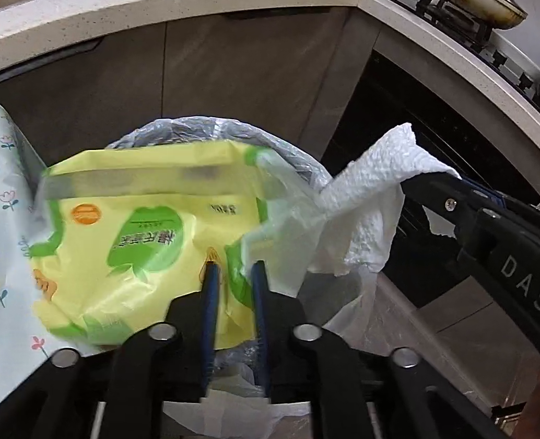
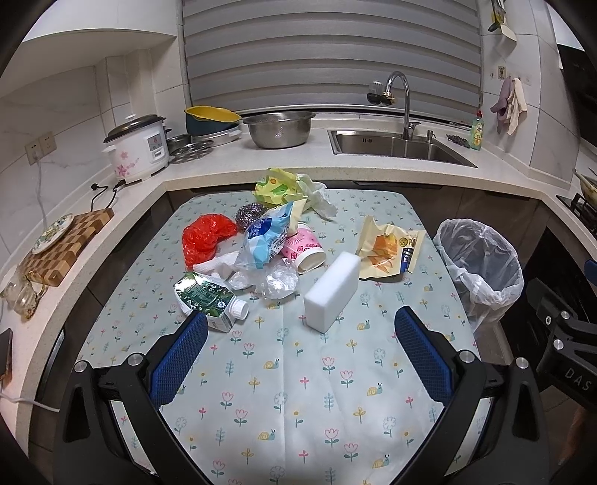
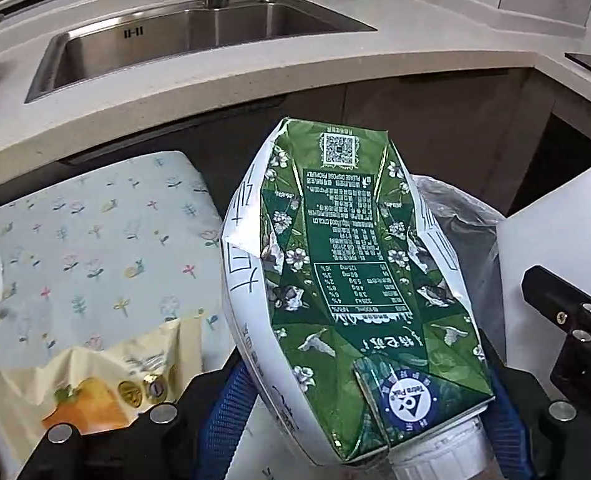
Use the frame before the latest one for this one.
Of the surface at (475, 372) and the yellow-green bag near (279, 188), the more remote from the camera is the yellow-green bag near (279, 188).
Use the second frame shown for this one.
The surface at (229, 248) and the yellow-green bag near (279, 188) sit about 21 cm from each other.
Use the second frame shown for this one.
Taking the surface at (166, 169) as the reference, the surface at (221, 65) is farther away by 13 cm.
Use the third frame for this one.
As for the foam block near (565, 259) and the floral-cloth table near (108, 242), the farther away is the floral-cloth table.
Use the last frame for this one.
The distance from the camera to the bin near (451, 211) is 37 cm.
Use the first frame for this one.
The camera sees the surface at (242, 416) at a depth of 15 cm.
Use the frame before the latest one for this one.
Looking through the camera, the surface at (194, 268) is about 38 cm away.
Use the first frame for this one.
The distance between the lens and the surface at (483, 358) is 86 cm.
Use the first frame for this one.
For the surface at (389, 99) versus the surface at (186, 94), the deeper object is the surface at (389, 99).
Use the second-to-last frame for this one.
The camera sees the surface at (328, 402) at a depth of 22 cm.
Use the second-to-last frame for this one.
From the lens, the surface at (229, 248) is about 46 cm away.
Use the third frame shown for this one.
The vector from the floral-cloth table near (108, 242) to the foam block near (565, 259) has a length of 34 cm.
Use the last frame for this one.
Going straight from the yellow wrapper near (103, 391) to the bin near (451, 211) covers 35 cm.
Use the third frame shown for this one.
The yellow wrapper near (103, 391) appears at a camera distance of 17 cm.
